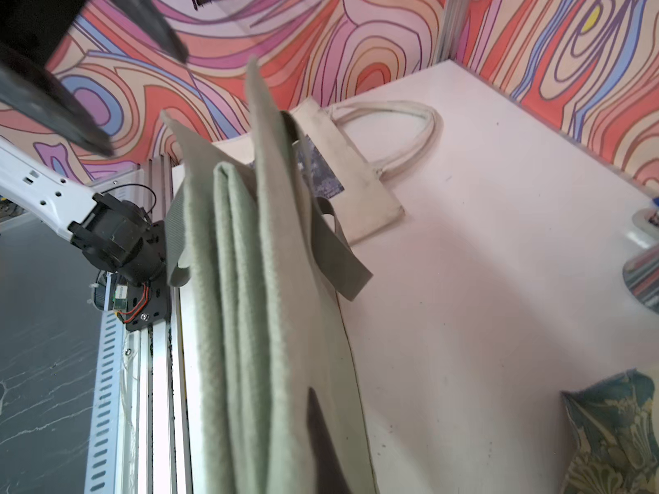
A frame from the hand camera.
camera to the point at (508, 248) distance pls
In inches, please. 16.9 in
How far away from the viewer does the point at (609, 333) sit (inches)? 14.4 in
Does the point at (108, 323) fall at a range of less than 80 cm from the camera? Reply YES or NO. YES
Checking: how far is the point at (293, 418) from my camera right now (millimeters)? 49 mm
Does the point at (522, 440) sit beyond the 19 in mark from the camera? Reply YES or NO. NO
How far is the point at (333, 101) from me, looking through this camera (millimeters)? 709 mm
